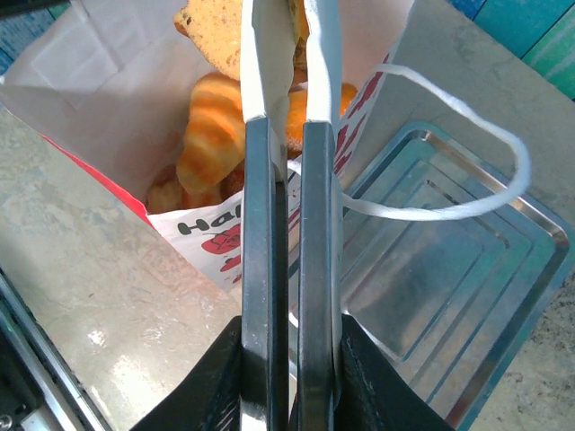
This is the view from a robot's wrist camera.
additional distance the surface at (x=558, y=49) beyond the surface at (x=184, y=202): 156mm
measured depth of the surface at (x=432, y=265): 417mm
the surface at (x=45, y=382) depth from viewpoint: 371mm
